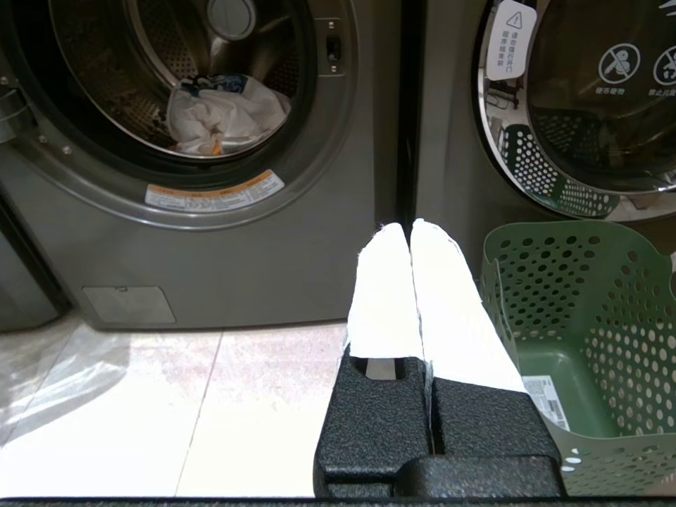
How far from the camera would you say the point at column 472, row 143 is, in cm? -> 68.0 cm
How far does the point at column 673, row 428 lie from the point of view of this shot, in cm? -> 62.7 cm
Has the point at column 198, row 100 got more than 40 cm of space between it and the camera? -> Yes
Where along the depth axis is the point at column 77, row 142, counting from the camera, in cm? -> 75.1 cm
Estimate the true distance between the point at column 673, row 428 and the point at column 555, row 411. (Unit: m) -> 0.207 m
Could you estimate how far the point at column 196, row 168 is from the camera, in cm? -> 83.8 cm
